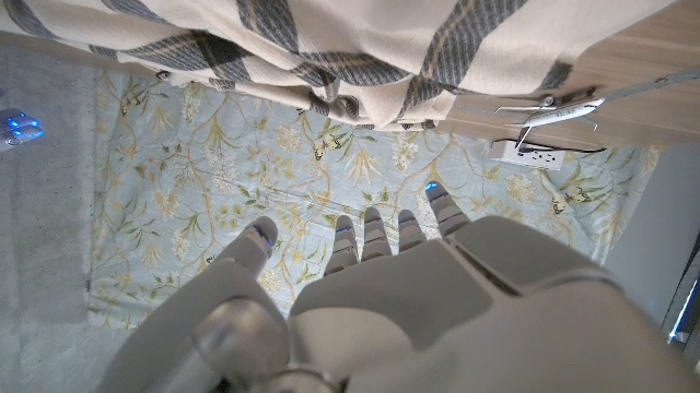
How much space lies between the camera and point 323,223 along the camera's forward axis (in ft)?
2.488

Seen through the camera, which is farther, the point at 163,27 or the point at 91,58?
the point at 91,58

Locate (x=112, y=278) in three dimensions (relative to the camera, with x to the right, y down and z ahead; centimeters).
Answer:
(-87.0, 26.3, 90.9)

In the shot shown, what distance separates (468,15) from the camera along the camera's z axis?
0.172 meters

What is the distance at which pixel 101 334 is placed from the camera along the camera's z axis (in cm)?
104.0

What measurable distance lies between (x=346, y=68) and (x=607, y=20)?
0.575ft

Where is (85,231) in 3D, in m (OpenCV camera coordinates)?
(-0.959, 0.100, 0.901)

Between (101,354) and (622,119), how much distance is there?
175.6cm

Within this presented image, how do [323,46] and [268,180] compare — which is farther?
[268,180]

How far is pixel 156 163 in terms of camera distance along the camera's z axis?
2.688 ft

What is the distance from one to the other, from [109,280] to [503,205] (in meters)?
1.370

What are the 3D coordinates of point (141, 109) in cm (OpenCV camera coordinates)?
(-67.1, -28.2, 80.3)

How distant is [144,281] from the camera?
887mm

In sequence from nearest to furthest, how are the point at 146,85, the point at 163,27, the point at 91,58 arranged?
1. the point at 163,27
2. the point at 91,58
3. the point at 146,85

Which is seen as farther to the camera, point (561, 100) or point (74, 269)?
point (74, 269)

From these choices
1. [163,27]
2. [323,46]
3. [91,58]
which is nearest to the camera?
[323,46]

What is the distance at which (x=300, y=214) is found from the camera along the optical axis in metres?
0.766

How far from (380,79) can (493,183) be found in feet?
1.917

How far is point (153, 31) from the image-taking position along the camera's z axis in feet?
0.903

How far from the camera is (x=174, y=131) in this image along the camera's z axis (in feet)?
2.606

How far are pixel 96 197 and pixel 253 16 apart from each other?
1090mm

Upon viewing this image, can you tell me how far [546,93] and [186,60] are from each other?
1.429ft

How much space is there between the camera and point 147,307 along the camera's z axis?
2.952ft
